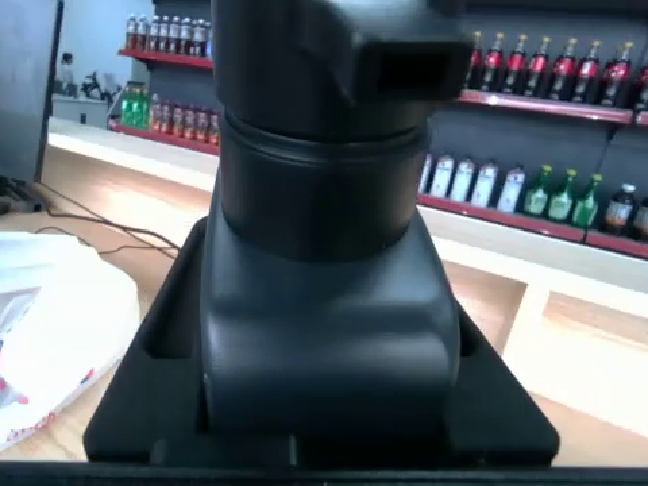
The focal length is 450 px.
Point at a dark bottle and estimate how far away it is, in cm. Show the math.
Pixel: (586, 85)
Opposite edges: (583, 102), (595, 41)
Size in pixels = sqrt((595 - 583)^2 + (102 - 41)^2) = 62 px
Real size ≈ 20.8 cm
Distance from the camera = focal length * real size / size in pixels = 450 * 20.8 / 62 = 151.0 cm
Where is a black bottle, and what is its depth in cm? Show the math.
Pixel: (539, 65)
Opposite edges: (533, 96), (545, 36)
Size in pixels = sqrt((545 - 533)^2 + (96 - 36)^2) = 61 px
Real size ≈ 20.9 cm
Distance from the camera = focal length * real size / size in pixels = 450 * 20.9 / 61 = 154.2 cm
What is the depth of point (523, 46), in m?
1.647
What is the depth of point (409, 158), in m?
0.066
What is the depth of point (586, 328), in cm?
47.3
